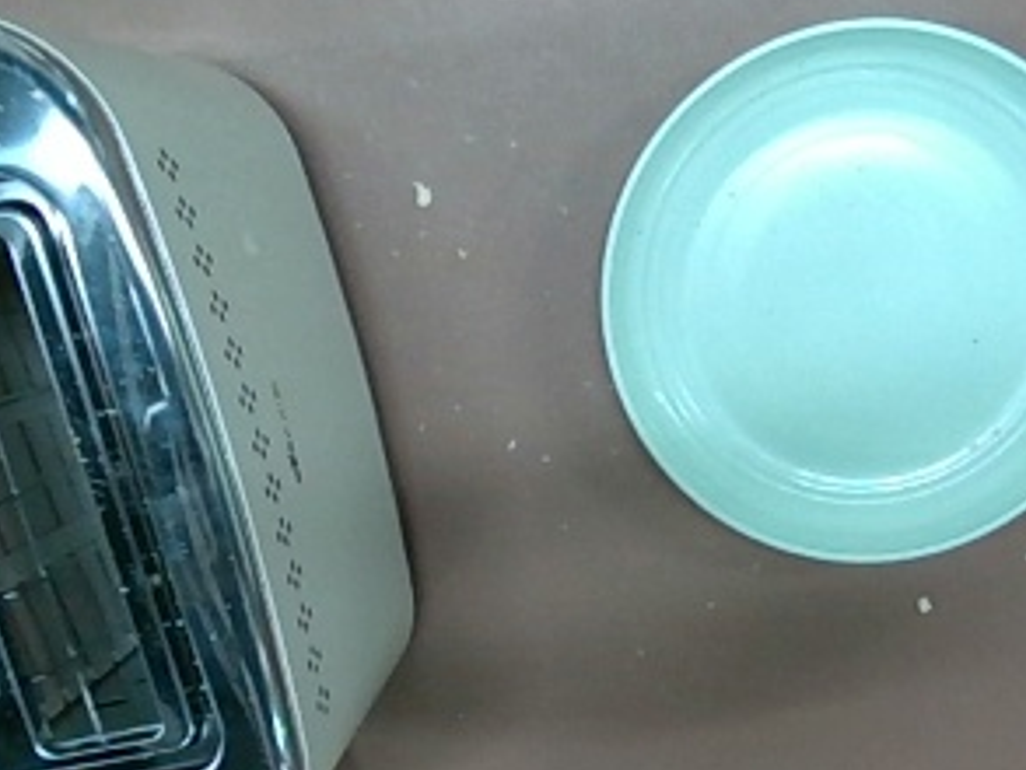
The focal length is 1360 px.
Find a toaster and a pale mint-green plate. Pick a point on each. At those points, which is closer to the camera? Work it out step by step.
Toaster: at (50, 246), depth ~ 33.7 cm
Pale mint-green plate: at (877, 274), depth ~ 51.6 cm
Depths: 33.7 < 51.6
Answer: toaster
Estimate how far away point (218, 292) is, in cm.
37.9
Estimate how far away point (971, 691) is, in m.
0.566
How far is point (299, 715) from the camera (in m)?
0.386
